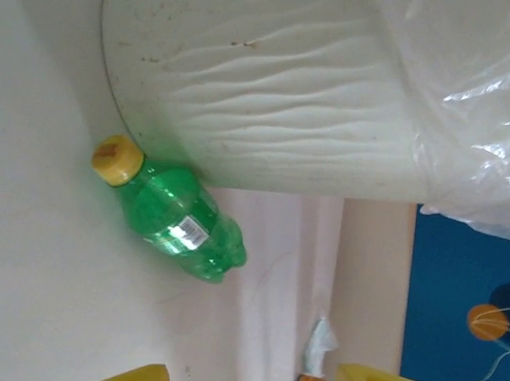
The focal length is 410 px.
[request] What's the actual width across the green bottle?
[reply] Just about 5.7 centimetres.
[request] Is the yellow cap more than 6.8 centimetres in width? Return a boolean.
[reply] false
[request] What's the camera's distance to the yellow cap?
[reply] About 25.7 centimetres.
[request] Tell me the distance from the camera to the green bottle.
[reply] It's roughly 28.4 centimetres from the lens.
